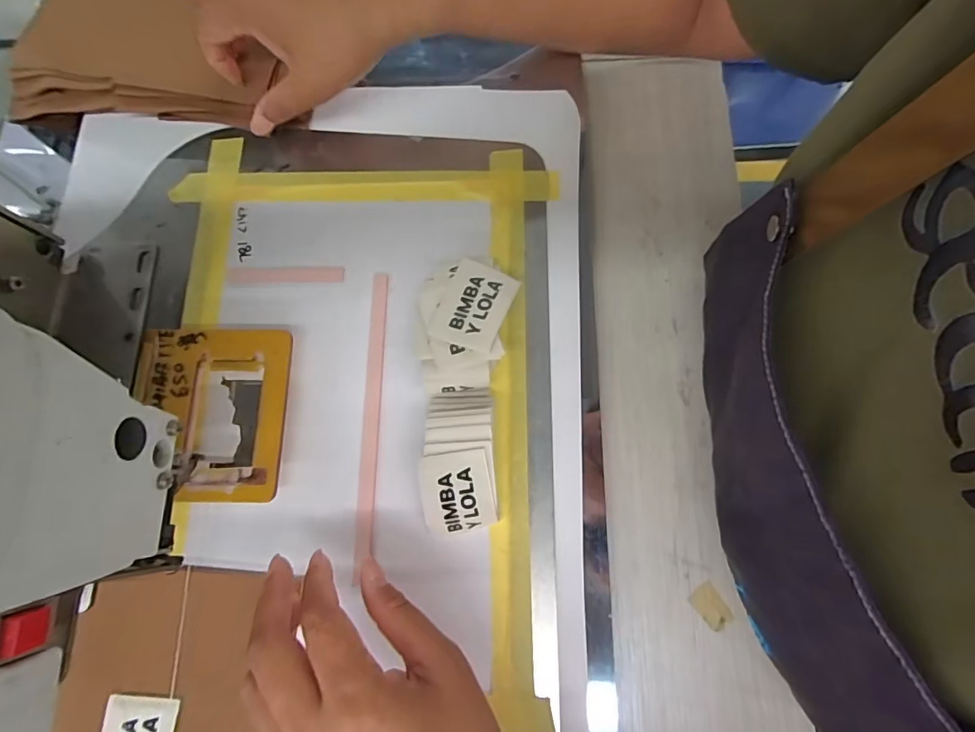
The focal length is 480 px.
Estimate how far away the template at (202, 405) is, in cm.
29.5
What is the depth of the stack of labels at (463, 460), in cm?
28.7
